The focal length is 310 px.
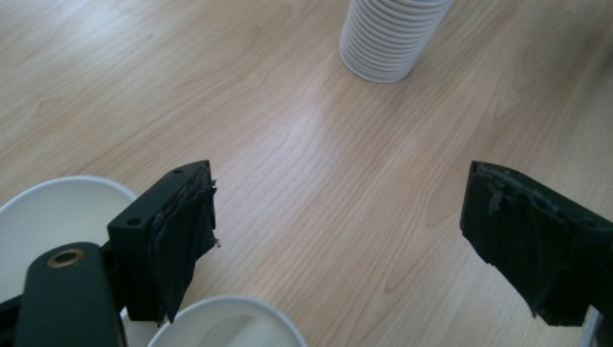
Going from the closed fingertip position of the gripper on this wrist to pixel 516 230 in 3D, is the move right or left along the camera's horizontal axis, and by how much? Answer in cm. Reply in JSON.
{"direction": "right", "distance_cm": 4.3}

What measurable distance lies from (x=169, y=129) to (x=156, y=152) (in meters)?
0.021

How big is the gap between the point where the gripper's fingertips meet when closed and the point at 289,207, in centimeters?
12.0

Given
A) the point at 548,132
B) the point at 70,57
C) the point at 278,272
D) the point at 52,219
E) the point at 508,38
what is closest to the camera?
the point at 52,219

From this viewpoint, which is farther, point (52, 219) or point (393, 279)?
point (393, 279)

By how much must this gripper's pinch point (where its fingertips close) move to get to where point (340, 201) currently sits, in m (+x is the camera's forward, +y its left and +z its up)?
(0.123, -0.016, -0.014)

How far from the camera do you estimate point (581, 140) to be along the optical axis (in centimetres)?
28.6

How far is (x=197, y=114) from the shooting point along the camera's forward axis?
25.0cm

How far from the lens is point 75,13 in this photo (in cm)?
27.4

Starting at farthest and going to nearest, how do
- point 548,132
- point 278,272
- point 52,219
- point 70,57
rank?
point 548,132
point 70,57
point 278,272
point 52,219

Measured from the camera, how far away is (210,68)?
26.9cm

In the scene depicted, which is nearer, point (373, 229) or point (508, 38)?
point (373, 229)

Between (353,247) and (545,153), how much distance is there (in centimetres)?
19.9

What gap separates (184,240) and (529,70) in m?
0.367

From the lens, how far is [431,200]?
0.807 feet

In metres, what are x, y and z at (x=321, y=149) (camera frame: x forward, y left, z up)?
(0.251, -0.012, 0.019)

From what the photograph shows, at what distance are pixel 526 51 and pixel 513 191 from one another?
0.328 meters

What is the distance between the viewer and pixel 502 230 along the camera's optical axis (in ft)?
0.274

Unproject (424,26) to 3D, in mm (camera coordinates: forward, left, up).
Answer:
(229, -86, 108)

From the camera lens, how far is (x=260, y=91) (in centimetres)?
26.6

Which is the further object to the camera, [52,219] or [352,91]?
[352,91]

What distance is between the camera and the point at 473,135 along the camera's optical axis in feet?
0.901

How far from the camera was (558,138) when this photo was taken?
0.284 meters

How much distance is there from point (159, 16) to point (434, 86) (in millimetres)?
260

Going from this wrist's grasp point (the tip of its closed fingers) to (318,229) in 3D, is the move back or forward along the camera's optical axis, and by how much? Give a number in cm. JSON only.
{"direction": "forward", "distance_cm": 11.3}

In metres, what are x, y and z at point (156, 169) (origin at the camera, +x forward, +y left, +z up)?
(0.229, 0.110, 0.003)

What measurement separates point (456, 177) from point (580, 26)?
0.262 meters
